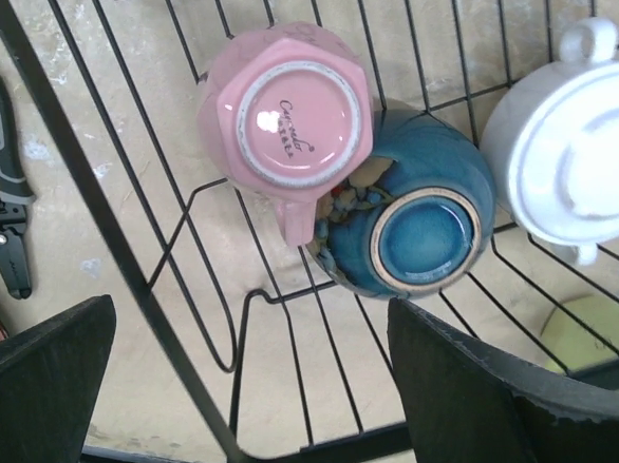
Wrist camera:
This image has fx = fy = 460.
[request] A vertical partition drawn in the image halfway between the pink ceramic mug and the cup splits the picture in two. Which part holds the pink ceramic mug: left or right?
[reply] Left
[request] Going straight to the cup from the pink ceramic mug, does the wrist move toward the image's right or left side?
[reply] Right
